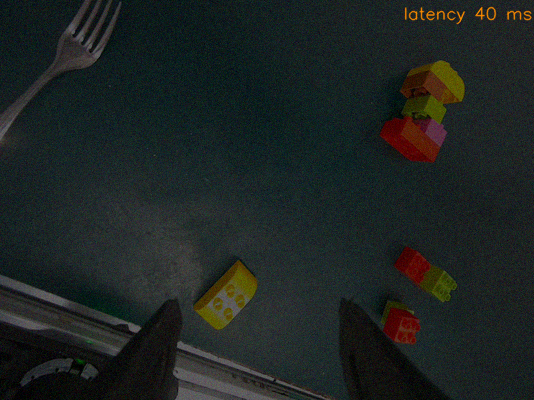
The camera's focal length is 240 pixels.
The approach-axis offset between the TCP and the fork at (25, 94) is 5.0 inches.
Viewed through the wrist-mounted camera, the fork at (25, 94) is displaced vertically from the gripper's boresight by 2.5 inches up.
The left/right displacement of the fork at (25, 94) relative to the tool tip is 7.1 inches to the left.
